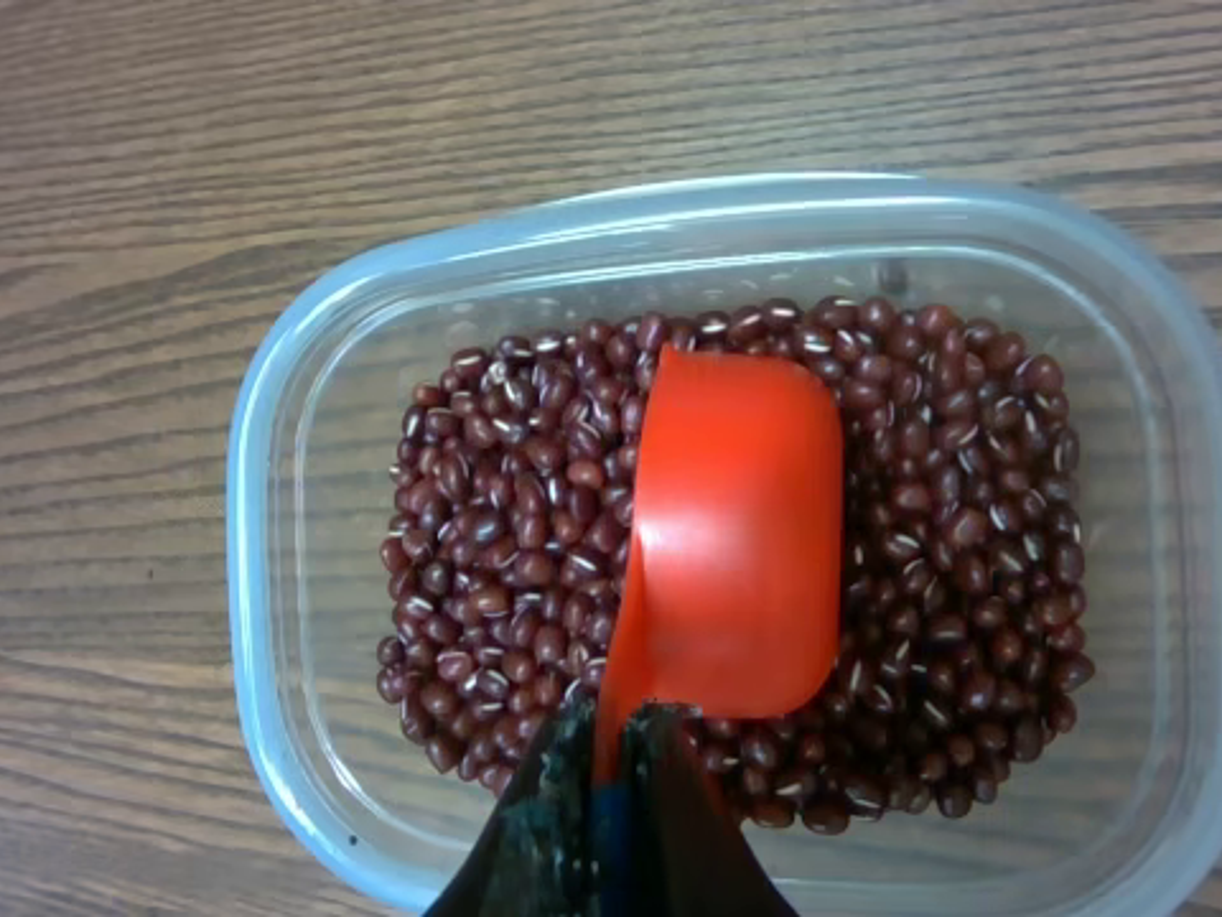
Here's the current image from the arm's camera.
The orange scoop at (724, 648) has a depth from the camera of 12.2cm.
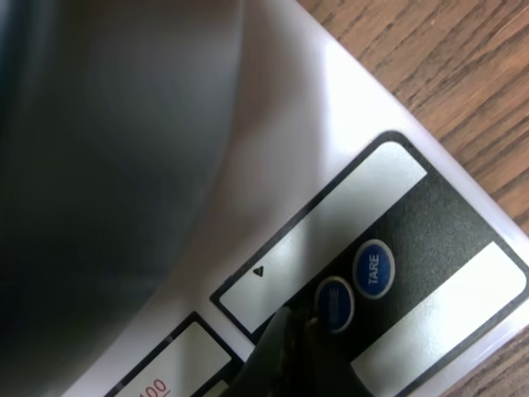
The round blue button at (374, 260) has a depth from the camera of 9.4cm.
